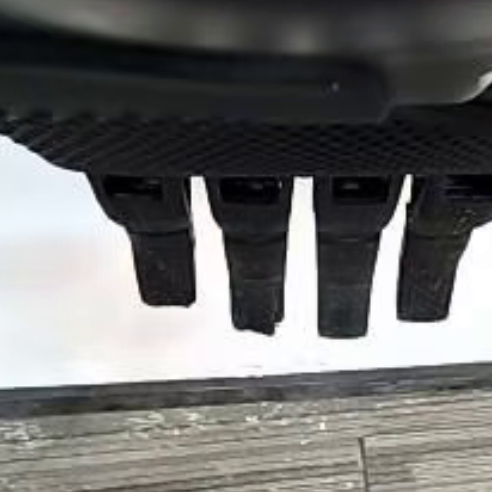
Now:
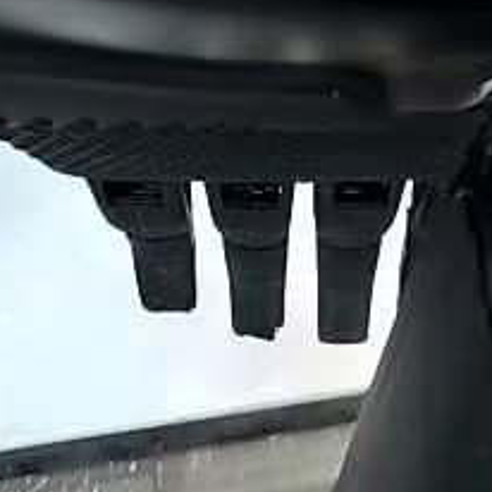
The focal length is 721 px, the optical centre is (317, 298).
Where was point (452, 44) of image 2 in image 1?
on the gripper
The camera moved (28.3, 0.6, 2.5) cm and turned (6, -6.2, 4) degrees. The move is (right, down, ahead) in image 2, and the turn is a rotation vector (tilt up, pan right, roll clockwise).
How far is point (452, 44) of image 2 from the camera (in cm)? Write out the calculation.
Match in image 1: it moves with the camera, so can't triangulate
Estimated depth ≈ 5.5 cm
